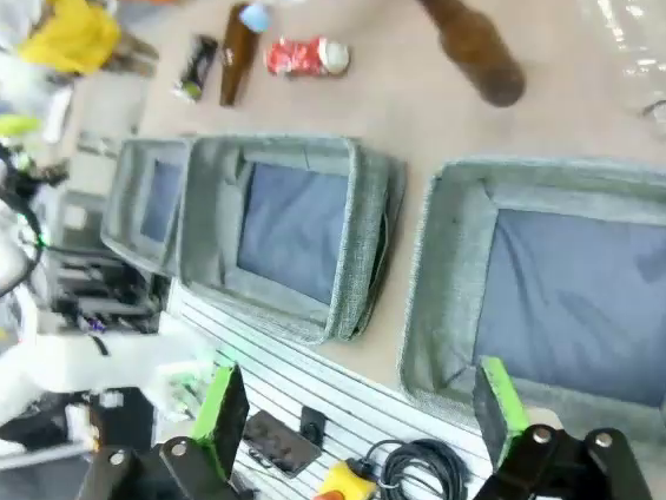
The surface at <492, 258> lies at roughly sixteen inches from the camera.
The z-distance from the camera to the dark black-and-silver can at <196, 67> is thirty inches.
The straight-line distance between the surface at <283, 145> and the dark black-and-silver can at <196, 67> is fifteen inches.
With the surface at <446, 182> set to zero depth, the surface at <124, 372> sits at seventeen inches.
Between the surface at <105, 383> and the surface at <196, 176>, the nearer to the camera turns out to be the surface at <196, 176>.
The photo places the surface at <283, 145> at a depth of twenty inches.
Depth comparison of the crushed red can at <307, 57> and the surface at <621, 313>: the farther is the crushed red can at <307, 57>.
